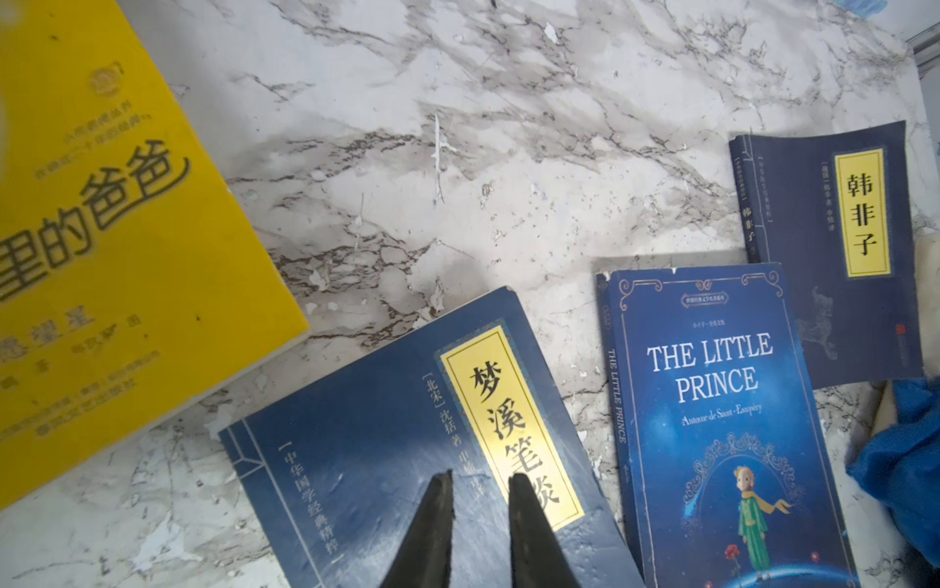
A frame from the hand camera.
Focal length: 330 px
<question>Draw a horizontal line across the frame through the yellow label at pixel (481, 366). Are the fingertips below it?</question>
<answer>Yes.</answer>
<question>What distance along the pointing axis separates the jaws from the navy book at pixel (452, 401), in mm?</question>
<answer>44mm.</answer>
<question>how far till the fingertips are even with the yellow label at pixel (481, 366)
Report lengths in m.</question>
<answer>0.054m.</answer>
